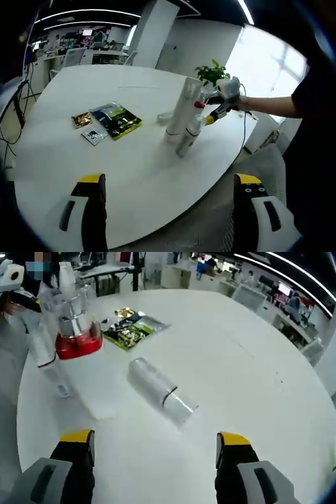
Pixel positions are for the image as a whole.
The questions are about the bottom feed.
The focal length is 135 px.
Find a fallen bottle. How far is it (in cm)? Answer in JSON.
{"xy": [161, 390], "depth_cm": 18.5}
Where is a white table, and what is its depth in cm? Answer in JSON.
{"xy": [244, 364], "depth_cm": 27.5}
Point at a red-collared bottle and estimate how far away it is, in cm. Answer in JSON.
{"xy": [78, 336], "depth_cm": 8.2}
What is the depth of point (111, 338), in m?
0.30
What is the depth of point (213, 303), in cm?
58.1
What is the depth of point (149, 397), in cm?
20.6
